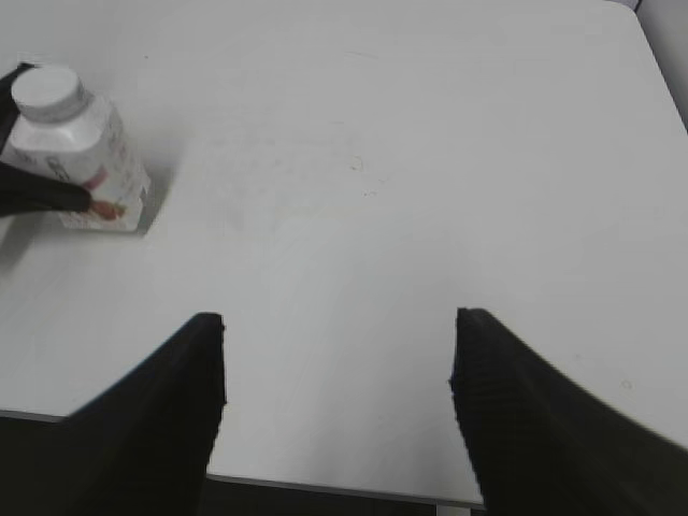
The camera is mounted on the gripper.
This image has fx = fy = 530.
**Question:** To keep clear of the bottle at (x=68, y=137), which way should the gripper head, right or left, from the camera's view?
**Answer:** Right.

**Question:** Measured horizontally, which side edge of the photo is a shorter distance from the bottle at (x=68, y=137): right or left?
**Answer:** Left.

